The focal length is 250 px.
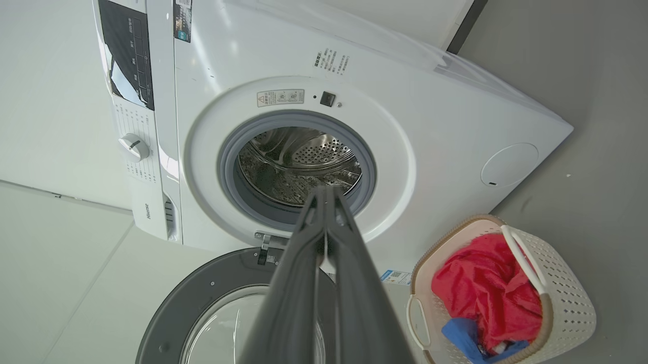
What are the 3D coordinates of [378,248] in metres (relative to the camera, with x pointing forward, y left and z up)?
(0.659, -0.150, -0.186)

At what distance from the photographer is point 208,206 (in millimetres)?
582

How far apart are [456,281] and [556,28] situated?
0.617 metres

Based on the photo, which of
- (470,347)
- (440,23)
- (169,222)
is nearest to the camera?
(470,347)

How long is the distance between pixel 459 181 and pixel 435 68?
0.798ft

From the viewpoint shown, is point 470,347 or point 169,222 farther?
point 169,222

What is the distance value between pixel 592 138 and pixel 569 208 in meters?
0.132

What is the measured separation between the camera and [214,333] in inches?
19.95

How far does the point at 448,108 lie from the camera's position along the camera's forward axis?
0.410 meters

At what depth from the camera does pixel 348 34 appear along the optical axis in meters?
0.365

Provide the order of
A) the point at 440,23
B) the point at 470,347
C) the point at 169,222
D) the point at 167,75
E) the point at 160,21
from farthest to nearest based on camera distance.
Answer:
1. the point at 440,23
2. the point at 169,222
3. the point at 470,347
4. the point at 167,75
5. the point at 160,21

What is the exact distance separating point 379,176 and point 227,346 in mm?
473

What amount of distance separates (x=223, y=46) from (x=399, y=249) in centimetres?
60.0

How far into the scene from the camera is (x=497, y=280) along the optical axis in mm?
440

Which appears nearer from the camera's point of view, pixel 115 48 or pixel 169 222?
pixel 115 48

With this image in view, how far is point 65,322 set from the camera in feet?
2.840

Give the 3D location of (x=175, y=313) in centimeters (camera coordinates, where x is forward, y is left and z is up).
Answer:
(51.3, 30.8, -28.4)

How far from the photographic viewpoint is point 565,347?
0.340 metres

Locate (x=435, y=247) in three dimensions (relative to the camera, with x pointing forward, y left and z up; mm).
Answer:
(557, -254, -157)

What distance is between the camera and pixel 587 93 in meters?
0.453

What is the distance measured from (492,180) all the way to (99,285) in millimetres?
1426

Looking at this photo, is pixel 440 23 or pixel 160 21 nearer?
pixel 160 21

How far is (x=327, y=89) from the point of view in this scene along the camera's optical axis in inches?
16.02
